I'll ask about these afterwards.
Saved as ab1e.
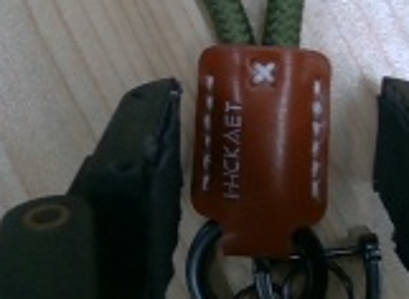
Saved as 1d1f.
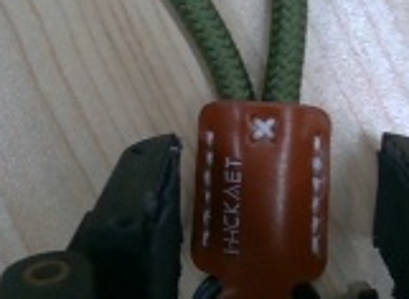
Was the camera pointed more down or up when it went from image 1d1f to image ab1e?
Down
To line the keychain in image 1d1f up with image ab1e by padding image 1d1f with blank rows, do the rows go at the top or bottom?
Bottom
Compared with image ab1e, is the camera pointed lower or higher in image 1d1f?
Higher
